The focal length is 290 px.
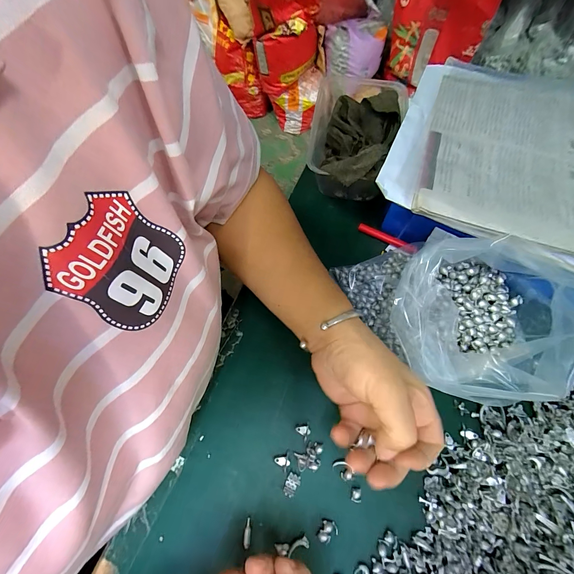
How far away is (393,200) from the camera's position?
254mm

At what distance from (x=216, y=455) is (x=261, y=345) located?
0.108 m

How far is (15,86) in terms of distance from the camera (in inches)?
3.68

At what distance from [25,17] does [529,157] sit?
0.352 m

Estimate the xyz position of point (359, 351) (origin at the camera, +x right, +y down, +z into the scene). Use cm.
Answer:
(5.0, 4.4, 19.7)

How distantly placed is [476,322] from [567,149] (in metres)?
0.184

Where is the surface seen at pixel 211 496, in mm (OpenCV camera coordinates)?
(-66, 184, 251)

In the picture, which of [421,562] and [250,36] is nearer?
[421,562]

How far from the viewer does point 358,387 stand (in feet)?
0.619

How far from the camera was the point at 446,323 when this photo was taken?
26.2cm

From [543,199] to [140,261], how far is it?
311 mm

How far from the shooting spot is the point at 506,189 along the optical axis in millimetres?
243

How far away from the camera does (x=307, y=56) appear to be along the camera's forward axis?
133.2cm

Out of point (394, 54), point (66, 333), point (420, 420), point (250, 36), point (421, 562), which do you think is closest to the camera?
point (66, 333)

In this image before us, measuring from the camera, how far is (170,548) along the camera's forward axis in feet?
0.777

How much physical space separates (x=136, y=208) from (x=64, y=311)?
0.057 m

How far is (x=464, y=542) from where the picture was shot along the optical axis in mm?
228

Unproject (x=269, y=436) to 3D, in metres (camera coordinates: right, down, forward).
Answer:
(-0.017, 0.140, 0.268)

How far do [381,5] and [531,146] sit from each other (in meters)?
1.954

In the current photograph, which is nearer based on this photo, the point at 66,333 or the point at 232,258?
the point at 66,333

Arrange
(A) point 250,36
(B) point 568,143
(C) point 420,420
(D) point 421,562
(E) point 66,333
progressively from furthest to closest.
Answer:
1. (A) point 250,36
2. (B) point 568,143
3. (D) point 421,562
4. (C) point 420,420
5. (E) point 66,333

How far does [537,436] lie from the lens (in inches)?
10.22

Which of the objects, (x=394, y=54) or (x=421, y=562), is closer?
(x=421, y=562)
